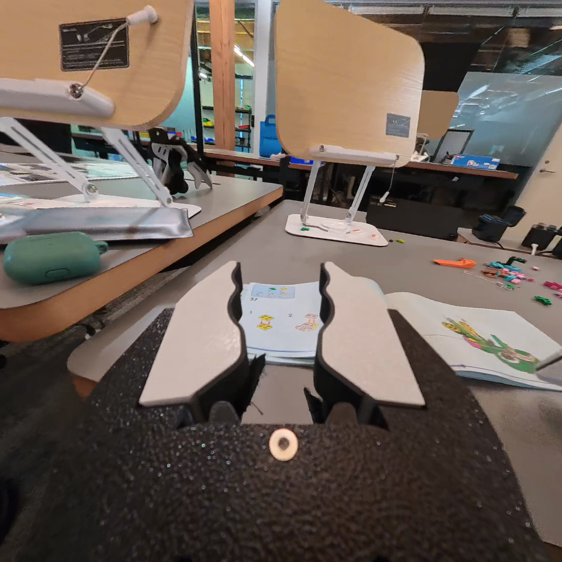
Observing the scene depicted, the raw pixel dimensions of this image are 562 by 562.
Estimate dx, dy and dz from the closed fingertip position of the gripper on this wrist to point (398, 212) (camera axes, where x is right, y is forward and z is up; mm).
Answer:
(348, 555, 195)

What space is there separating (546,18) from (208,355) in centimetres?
481.7

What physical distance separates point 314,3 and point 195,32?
161.5 centimetres

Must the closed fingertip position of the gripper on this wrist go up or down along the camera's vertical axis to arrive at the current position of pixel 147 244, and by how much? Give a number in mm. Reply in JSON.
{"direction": "up", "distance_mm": 33}

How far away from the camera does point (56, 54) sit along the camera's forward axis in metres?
0.218

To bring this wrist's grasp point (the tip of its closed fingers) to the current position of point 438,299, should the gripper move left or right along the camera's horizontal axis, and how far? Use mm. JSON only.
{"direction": "right", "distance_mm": 223}

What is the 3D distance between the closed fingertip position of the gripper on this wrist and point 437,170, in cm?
197.0

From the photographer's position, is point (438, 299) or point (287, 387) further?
point (438, 299)

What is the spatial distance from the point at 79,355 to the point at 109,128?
23.1 centimetres

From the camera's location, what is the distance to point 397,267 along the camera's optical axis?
0.416 metres

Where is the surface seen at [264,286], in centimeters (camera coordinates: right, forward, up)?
(-2.2, 31.5, -0.7)

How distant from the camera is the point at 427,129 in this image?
1.481 meters

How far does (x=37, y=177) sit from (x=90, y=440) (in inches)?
28.58

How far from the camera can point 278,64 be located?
1.251ft

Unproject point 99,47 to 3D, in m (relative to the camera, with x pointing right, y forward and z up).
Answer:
(-0.163, 0.212, 0.210)

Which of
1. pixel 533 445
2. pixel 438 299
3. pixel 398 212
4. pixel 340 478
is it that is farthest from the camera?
pixel 398 212

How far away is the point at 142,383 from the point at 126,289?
214mm

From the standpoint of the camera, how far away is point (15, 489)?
65.3 cm

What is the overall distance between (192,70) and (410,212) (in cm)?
181.4

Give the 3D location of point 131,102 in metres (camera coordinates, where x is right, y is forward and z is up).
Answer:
(-0.135, 0.213, 0.161)

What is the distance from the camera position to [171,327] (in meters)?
0.083

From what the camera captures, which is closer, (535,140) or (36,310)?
(36,310)

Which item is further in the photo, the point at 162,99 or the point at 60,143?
the point at 60,143

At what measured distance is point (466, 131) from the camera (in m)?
2.152

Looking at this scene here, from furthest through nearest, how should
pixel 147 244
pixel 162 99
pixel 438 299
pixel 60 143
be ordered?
pixel 60 143 → pixel 438 299 → pixel 147 244 → pixel 162 99

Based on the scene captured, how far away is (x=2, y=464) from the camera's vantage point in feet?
2.295

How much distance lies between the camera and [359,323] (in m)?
0.086
